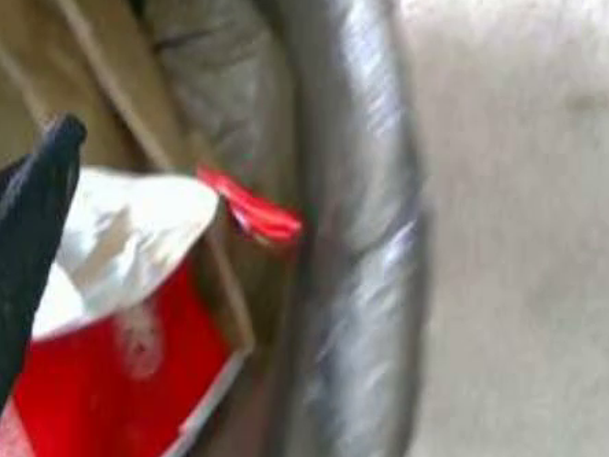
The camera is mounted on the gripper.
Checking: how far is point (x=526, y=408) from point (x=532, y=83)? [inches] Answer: That's roughly 6 in.
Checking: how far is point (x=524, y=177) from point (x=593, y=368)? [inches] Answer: That's roughly 3 in.
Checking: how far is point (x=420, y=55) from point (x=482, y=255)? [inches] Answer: That's roughly 4 in.
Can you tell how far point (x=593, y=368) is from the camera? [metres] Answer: Its depth is about 0.36 m.
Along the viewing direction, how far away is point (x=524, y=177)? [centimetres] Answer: Around 39 cm.
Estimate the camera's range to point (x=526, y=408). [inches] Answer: It's about 15 in away.
